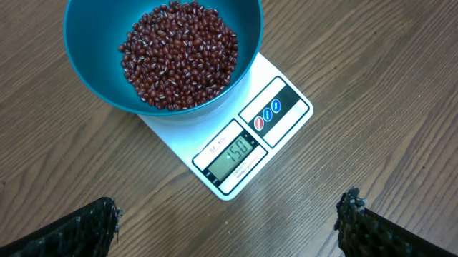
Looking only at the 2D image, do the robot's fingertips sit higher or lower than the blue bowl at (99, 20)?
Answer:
The robot's fingertips are lower in the 2D image.
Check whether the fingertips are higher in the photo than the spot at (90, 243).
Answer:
Yes.
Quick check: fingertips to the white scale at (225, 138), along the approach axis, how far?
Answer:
Only counting the approach direction, the white scale is forward of the fingertip plane by 6.2 inches.
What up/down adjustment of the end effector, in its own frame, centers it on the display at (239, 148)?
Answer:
In the end effector's frame, the vertical correction needed to align with the display at (239, 148) is 2.4 inches down.
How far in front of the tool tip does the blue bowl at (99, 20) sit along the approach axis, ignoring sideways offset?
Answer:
Looking down the gripper's axis, the fingertips are behind the blue bowl by 7.0 inches.
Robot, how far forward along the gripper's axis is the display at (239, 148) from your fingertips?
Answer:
The remaining forward travel before the fingers are even with the display at (239, 148) is 6.0 inches.
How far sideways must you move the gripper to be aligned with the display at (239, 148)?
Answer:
The sideways correction needed to align the end effector with the display at (239, 148) is 0.4 inches right.
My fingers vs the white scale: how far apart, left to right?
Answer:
Lining my fingers up with the white scale takes a sideways move of 0.2 inches left.
